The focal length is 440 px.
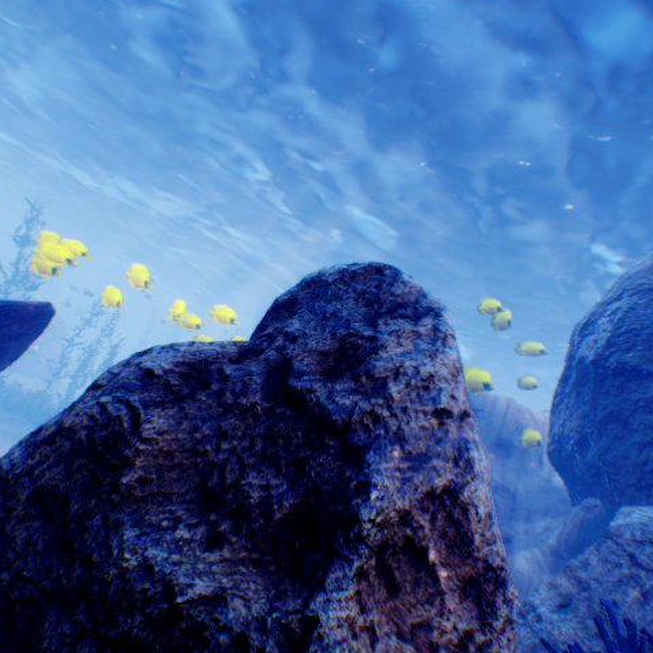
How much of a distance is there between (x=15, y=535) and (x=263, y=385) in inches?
42.5

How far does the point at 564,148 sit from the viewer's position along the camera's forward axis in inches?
438

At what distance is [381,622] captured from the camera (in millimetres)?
1357

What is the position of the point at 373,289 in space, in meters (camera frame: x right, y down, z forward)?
(0.25, -0.20, 2.42)

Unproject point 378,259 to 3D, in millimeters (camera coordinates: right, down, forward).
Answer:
(2534, -3267, 21752)

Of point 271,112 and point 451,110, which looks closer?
point 451,110

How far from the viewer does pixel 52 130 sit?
883 inches

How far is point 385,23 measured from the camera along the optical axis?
32.2 ft

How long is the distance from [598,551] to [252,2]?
1251 centimetres

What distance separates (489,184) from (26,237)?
60.8 ft

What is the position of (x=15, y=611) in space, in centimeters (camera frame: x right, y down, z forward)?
(-113, 104, 154)

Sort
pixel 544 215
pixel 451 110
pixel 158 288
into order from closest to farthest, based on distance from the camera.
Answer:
pixel 451 110 → pixel 544 215 → pixel 158 288

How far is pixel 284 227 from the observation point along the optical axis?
891 inches

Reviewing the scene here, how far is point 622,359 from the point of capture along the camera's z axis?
5.50m

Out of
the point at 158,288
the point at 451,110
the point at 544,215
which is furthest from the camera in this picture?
the point at 158,288

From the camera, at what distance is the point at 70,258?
8.28 meters

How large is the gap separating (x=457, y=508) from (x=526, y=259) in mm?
16662

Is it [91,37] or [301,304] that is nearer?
[301,304]

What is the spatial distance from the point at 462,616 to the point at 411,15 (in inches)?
431

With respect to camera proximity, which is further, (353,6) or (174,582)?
(353,6)

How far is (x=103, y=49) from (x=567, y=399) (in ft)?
55.6

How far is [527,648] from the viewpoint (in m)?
3.19

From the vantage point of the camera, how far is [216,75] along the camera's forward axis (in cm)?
1356
